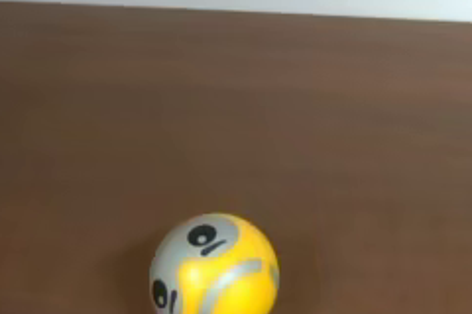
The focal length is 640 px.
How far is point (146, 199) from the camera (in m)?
0.384
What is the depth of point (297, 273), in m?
0.337
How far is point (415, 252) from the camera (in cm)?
35.3
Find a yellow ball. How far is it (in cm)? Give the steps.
Pixel: (215, 265)
Opposite edges: (150, 279), (278, 279)
Apparent size = 278 − 150 = 128 px
Real size ≈ 5.7 cm
Distance from the camera = focal length × real size / apparent size = 640 × 5.7 / 128 = 28.5 cm
